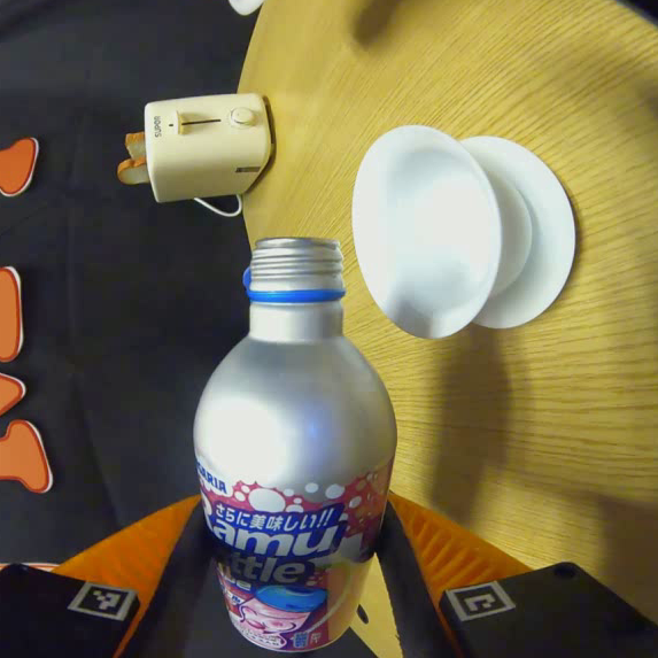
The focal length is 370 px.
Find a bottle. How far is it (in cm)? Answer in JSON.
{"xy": [293, 418], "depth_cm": 8.8}
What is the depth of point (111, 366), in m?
0.50
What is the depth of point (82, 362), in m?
0.49
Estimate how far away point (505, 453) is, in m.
0.16
